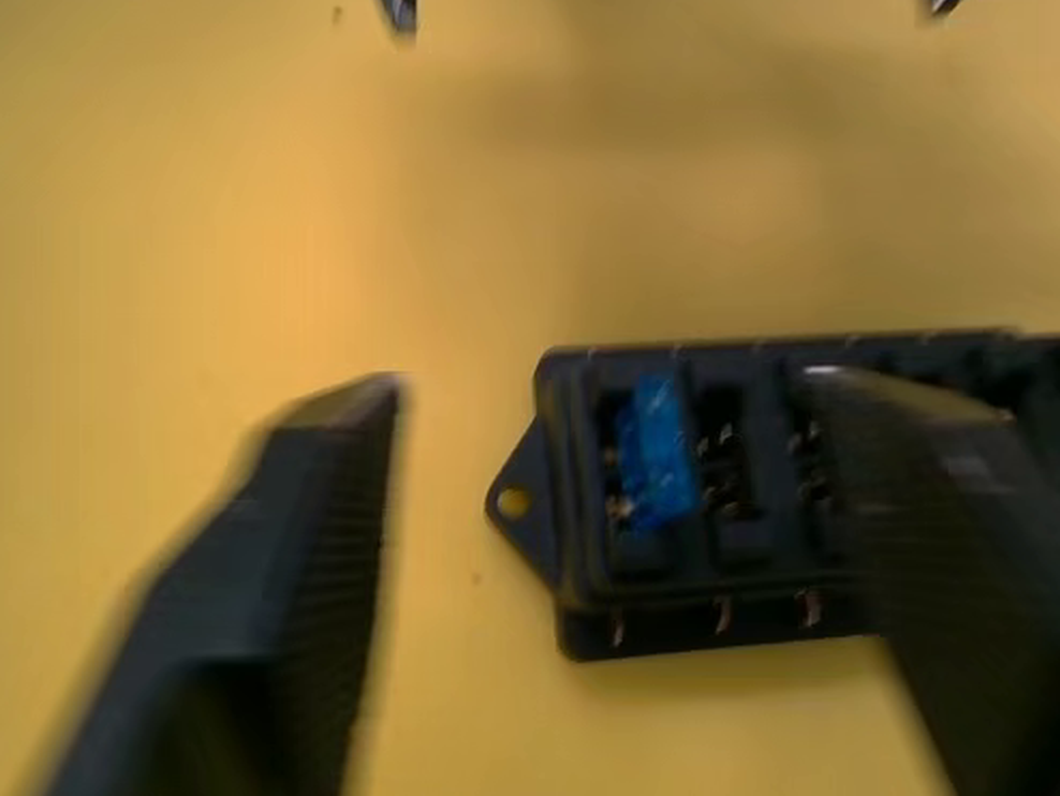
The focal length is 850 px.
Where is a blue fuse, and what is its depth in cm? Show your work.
Location: (653, 455)
Edge pixels: (639, 381), (665, 523)
Apparent size = √((665 - 639)² + (523 - 381)²) = 144 px
Real size ≈ 2.1 cm
Distance = focal length × real size / apparent size = 850 × 2.1 / 144 = 12.4 cm
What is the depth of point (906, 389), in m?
0.100
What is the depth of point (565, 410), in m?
0.129
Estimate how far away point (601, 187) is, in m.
0.168
